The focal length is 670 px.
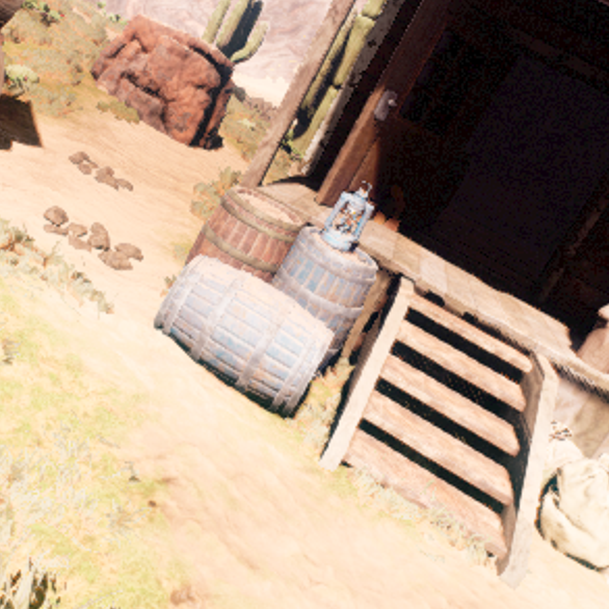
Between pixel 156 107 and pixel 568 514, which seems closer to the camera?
pixel 568 514

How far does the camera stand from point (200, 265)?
168 inches

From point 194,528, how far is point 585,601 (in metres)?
2.73

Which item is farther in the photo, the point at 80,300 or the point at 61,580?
the point at 80,300

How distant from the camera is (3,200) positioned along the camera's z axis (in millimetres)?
4871

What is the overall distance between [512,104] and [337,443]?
473 inches

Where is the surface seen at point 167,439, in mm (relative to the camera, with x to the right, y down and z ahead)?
(-692, 646, 3377)

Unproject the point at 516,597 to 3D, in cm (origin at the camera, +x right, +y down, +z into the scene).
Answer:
(113, 155, 406)

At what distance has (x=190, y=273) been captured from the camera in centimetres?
421

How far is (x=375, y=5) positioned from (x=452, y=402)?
34.8 ft

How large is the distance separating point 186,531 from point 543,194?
13263mm

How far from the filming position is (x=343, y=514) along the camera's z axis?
12.4 feet

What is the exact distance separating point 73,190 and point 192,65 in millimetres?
4652

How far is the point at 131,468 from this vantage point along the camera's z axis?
3092 mm

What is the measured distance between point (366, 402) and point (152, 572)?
1.95 m

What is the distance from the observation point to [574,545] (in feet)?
15.9

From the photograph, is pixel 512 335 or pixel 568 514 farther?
pixel 512 335

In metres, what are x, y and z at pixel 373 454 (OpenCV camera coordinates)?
(0.40, 0.88, 4.33)

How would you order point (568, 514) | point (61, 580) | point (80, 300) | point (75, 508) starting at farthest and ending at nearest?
point (568, 514), point (80, 300), point (75, 508), point (61, 580)

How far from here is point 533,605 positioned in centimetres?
409

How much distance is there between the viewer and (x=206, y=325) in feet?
13.5

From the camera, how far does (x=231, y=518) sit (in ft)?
10.6

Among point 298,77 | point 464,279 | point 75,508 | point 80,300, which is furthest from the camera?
point 464,279
